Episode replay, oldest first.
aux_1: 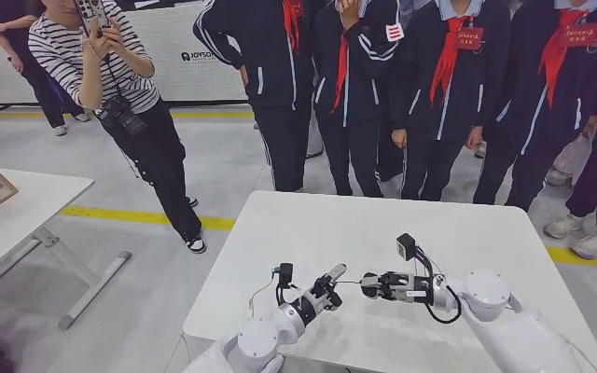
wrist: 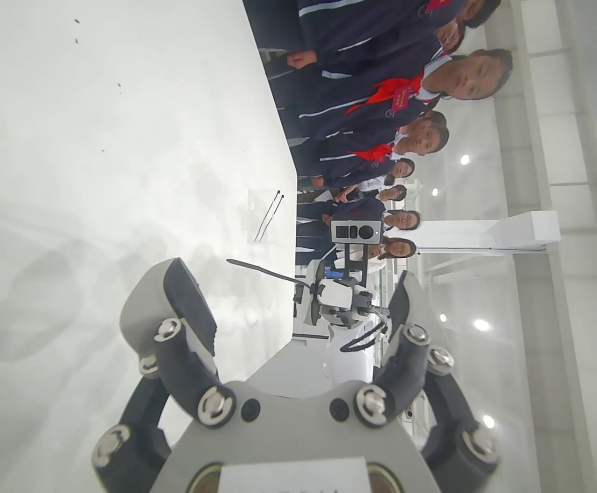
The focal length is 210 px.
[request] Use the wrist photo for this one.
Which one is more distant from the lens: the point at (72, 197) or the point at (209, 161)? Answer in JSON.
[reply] {"value": "point at (209, 161)"}
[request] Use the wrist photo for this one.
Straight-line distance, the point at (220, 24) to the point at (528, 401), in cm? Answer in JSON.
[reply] {"value_cm": 388.6}
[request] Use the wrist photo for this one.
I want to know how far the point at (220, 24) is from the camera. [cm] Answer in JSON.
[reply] {"value_cm": 25.7}
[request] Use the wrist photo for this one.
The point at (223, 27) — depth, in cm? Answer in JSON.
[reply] {"value_cm": 26.3}
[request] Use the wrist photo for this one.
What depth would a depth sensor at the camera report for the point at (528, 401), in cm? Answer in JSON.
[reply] {"value_cm": 225.0}
